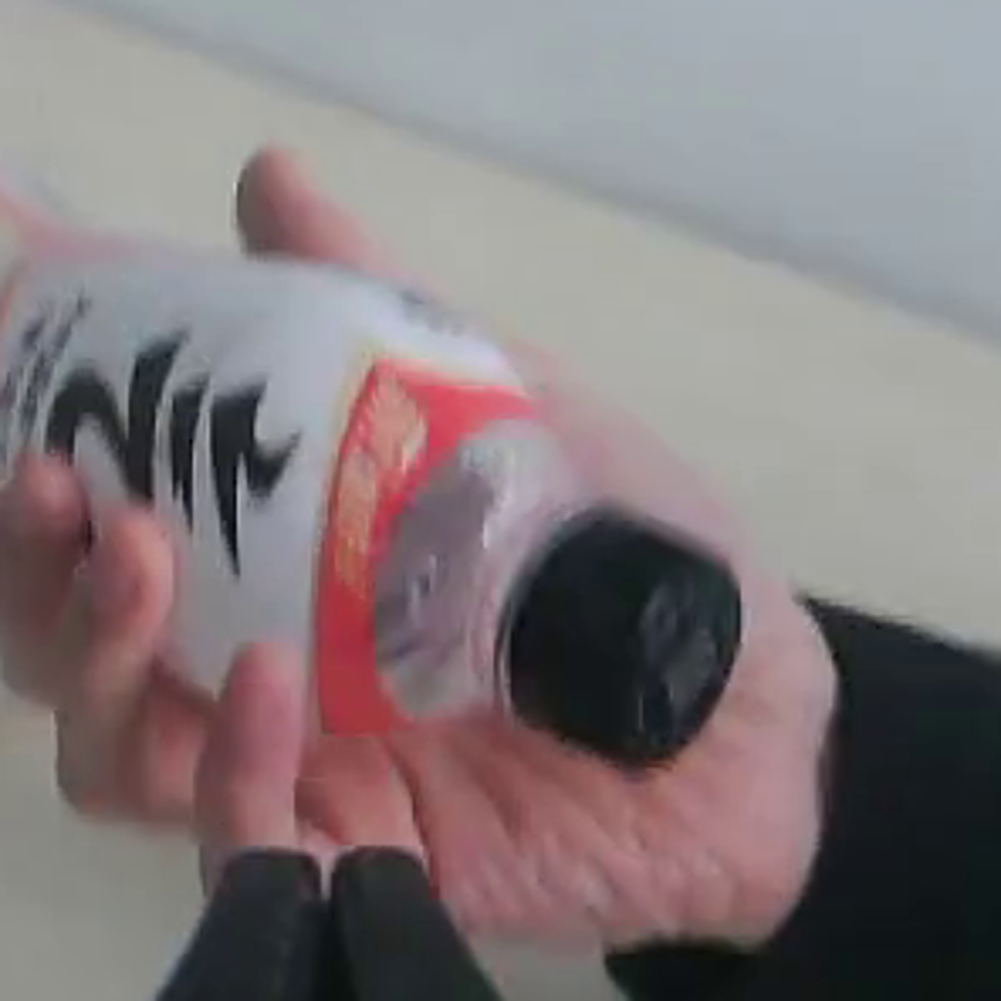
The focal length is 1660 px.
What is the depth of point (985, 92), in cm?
57.4
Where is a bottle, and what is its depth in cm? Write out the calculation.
Position in the image: (356, 475)
Opposite edges: (178, 669), (316, 266)
Size in pixels = √((316 − 178)² + (669 − 266)²) = 426 px
True size ≈ 6.0 cm
Distance from the camera = focal length × true size ÷ size in pixels = 1660 × 6.0 ÷ 426 = 23.4 cm
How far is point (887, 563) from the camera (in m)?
0.526
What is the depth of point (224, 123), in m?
0.637
